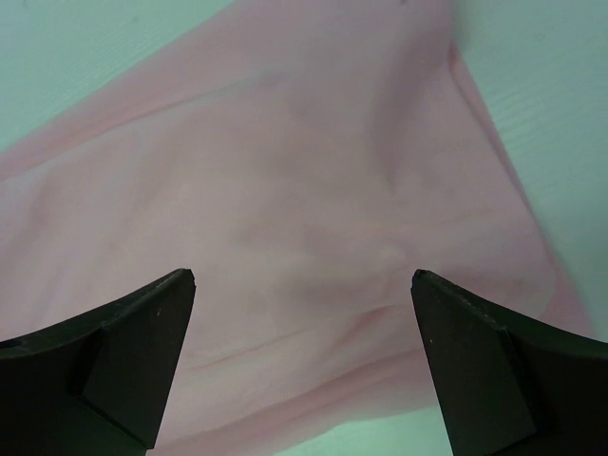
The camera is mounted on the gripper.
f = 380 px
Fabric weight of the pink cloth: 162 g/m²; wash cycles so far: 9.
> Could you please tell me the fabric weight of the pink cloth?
The fabric weight of the pink cloth is 162 g/m².
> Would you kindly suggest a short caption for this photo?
Pink cloth beneath an open gripper
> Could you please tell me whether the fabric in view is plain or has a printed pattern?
Plain, with soft creases
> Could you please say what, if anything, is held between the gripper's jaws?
The gripper's jaws are open and not holding anything between them.
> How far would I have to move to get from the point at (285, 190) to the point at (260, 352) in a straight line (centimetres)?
9.8
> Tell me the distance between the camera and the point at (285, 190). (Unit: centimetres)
21.2
